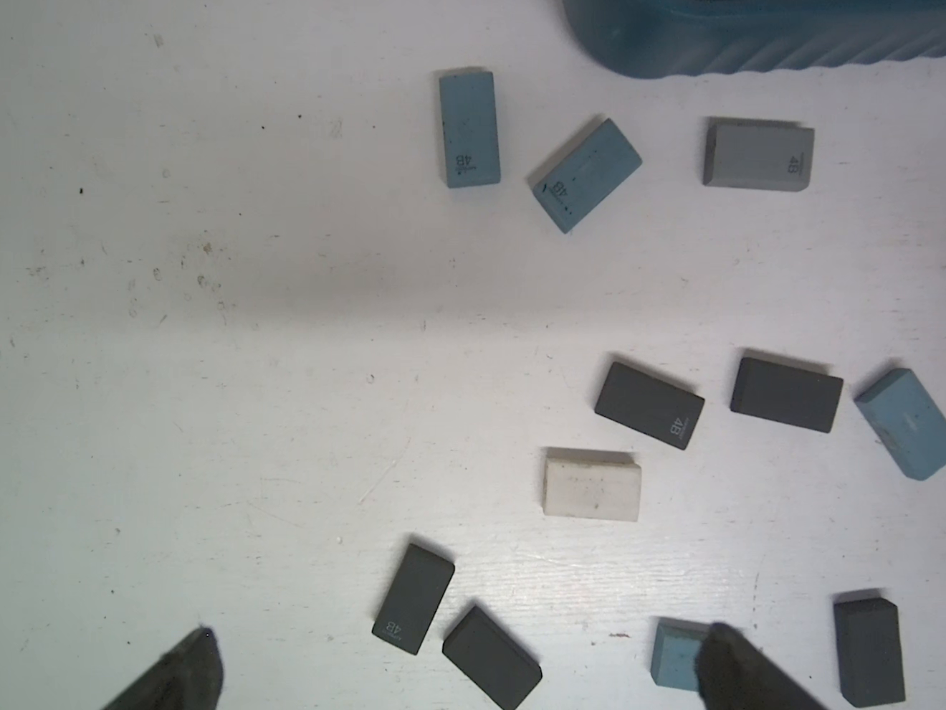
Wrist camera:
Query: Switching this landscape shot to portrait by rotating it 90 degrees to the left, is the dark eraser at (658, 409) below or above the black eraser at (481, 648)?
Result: above
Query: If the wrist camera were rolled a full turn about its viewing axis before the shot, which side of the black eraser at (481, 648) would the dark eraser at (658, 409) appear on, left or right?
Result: right
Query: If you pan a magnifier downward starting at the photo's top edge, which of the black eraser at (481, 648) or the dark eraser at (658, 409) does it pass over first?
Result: the dark eraser
